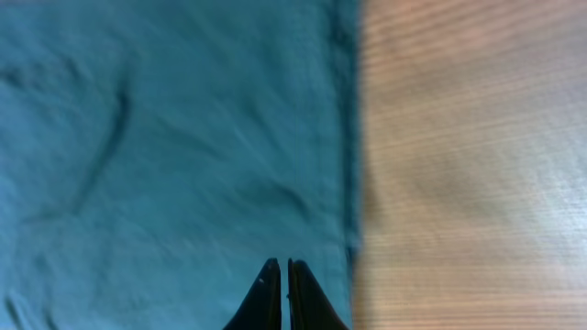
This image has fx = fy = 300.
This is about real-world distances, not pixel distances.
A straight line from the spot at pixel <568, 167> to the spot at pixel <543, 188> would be 1.1 cm long.
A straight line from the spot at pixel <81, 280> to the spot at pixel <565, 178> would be 28.8 cm long.
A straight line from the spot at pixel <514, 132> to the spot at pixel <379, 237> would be 7.3 cm long.
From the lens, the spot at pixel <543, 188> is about 11.9 cm away.
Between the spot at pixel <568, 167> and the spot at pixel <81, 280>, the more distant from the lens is the spot at pixel <81, 280>.
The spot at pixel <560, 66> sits 10.2 cm from the camera.
